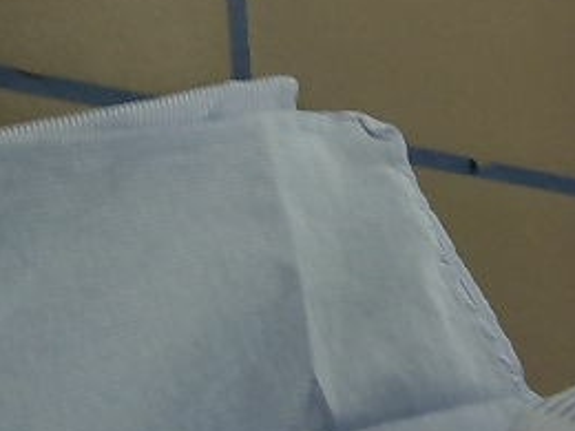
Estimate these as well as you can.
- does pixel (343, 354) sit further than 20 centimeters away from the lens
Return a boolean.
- true
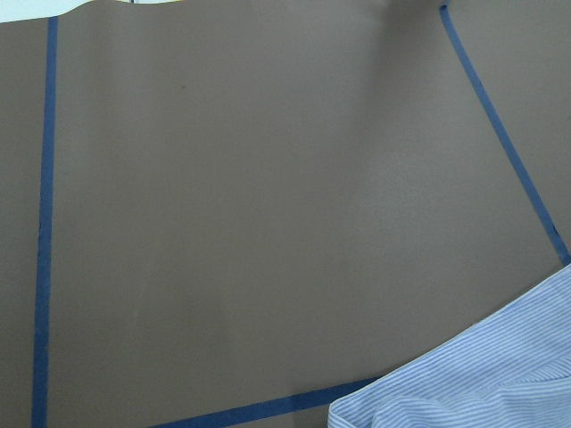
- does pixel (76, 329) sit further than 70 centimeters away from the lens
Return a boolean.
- false
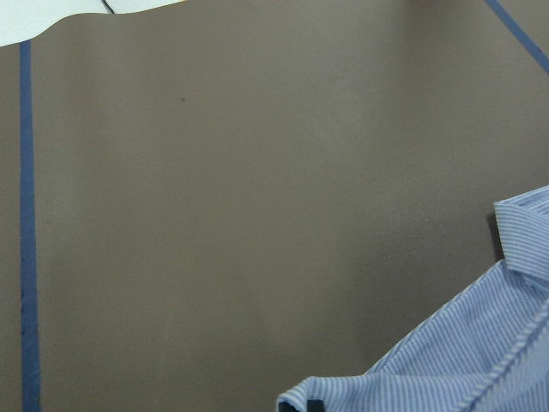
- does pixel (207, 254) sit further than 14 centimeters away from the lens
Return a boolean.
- true
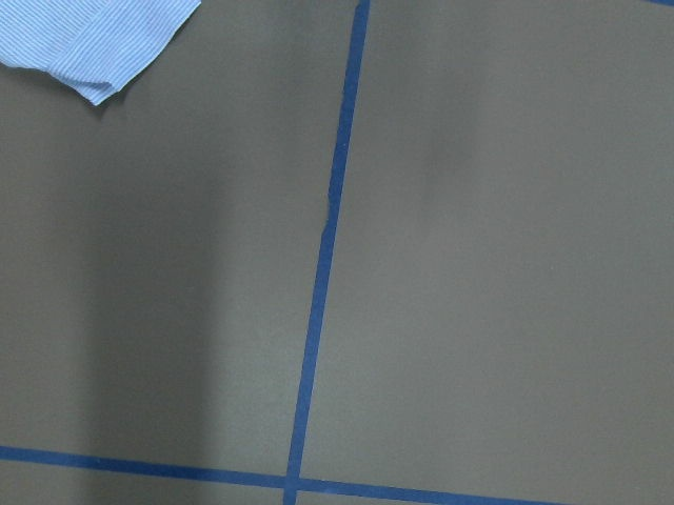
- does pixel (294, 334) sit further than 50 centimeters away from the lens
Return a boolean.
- false
